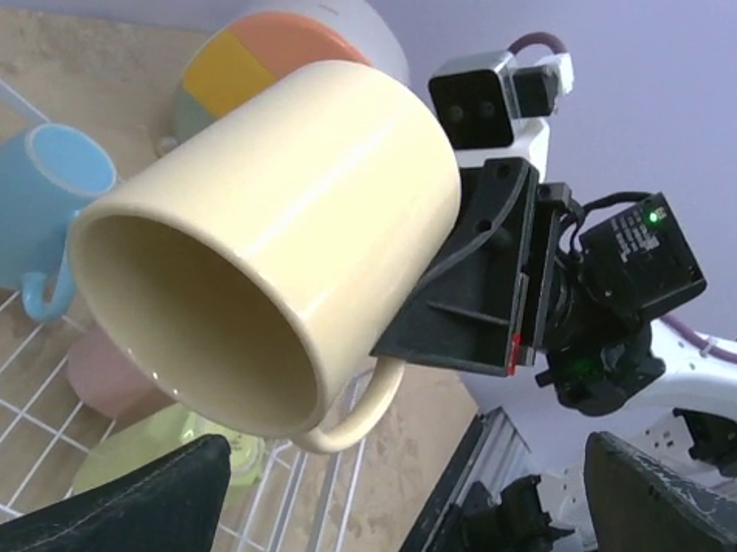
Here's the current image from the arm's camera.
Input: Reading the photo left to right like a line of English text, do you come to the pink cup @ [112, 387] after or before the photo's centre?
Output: Before
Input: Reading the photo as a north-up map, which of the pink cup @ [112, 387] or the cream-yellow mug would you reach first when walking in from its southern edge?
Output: The pink cup
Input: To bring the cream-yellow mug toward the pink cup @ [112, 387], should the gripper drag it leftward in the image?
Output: Yes
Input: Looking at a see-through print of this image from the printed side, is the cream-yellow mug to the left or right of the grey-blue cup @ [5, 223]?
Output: Right
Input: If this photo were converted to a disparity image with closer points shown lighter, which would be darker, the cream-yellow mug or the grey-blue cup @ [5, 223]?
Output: The grey-blue cup
